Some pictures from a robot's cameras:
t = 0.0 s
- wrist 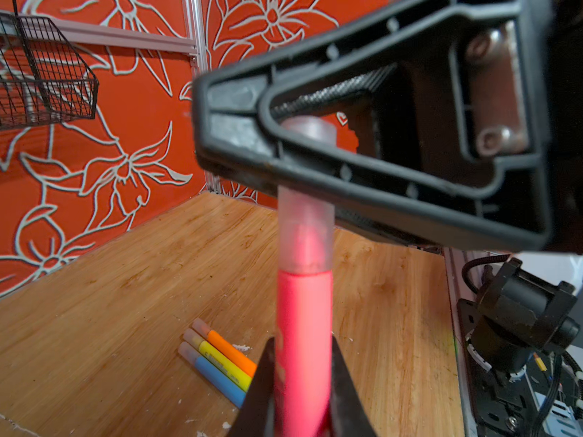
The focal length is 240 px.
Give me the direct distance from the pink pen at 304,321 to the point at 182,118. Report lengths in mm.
789 mm

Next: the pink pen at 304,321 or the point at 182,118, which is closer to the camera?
The pink pen at 304,321

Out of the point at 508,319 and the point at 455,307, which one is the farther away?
The point at 455,307

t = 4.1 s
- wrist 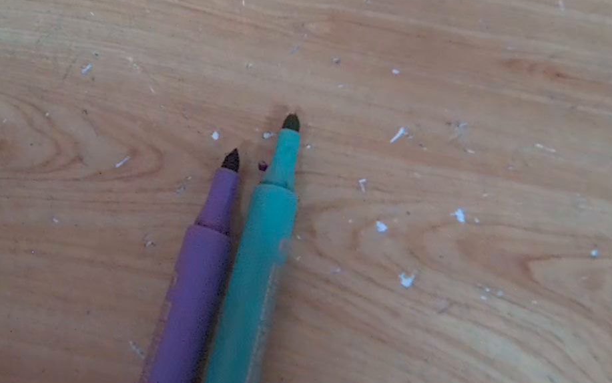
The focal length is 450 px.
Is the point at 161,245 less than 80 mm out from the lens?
No

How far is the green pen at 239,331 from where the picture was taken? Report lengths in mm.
129 mm

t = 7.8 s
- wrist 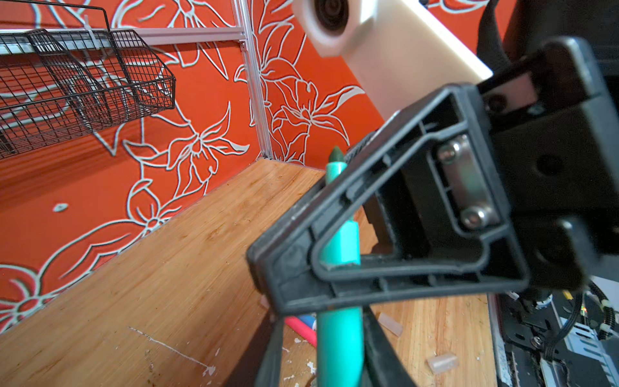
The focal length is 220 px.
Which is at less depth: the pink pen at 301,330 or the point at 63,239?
The pink pen at 301,330

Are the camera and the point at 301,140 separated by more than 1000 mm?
No

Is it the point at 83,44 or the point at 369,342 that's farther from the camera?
The point at 83,44

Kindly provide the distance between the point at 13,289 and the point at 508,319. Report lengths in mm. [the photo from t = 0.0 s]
796 mm

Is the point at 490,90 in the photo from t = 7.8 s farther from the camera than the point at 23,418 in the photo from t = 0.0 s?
No

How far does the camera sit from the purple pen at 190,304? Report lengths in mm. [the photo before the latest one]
130 mm

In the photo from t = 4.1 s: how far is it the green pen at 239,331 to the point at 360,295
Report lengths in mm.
42 mm

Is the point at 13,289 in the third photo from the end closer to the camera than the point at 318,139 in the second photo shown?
No

